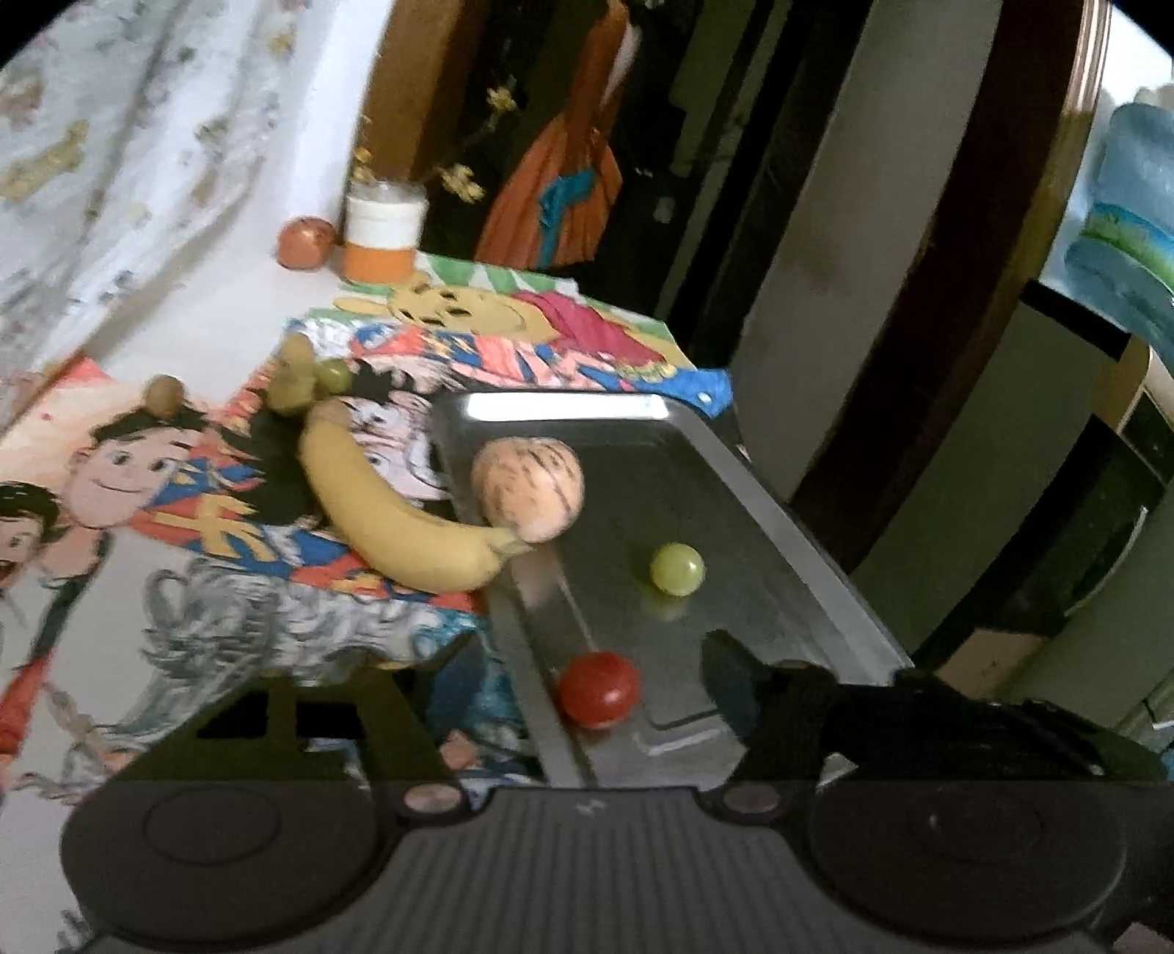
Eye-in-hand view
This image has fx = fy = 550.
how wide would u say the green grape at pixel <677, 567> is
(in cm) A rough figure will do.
3 centimeters.

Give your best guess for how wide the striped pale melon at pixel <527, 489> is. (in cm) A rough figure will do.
5 centimeters.

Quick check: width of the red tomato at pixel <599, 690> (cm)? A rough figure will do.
3 centimeters.

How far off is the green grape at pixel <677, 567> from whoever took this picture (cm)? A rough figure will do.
26 centimeters.

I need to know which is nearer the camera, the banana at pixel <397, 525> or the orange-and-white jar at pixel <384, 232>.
The banana.

